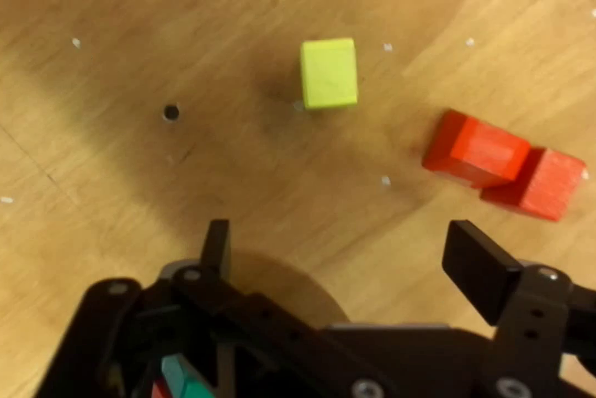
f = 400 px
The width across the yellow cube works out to 0.027 m.
